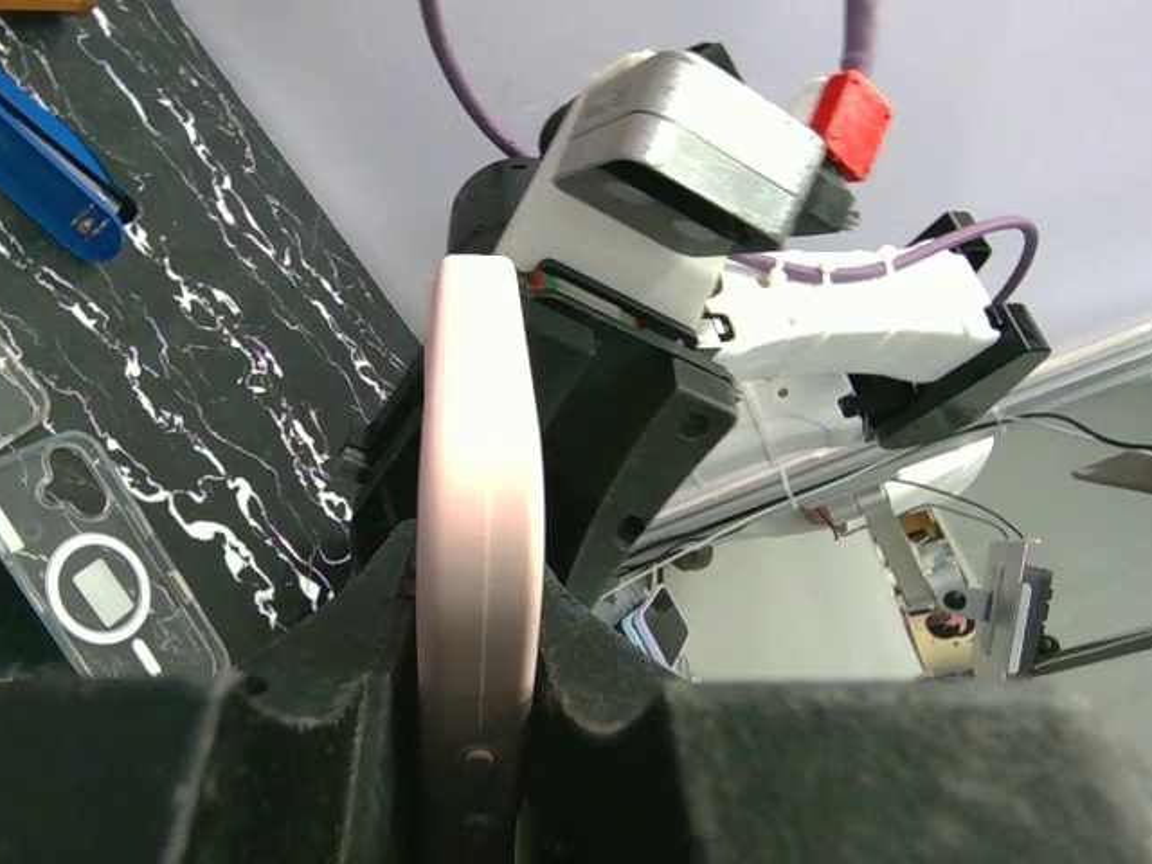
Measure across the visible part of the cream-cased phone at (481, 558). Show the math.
Actual size ≈ 1.3 cm
Endpoints: (416, 557), (542, 560)
Size in pixels = √((542 − 416)² + (560 − 557)²) = 126 px
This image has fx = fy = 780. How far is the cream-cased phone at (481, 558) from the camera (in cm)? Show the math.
Distance from the camera = focal length × actual size ÷ size in pixels = 780 × 1.3 ÷ 126 = 8.0 cm
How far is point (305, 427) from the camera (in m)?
0.58
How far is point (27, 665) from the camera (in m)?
0.33
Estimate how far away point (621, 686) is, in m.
0.07
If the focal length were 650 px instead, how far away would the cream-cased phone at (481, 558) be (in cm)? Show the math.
Distance from the camera = focal length × actual size ÷ size in pixels = 650 × 1.3 ÷ 126 = 6.7 cm
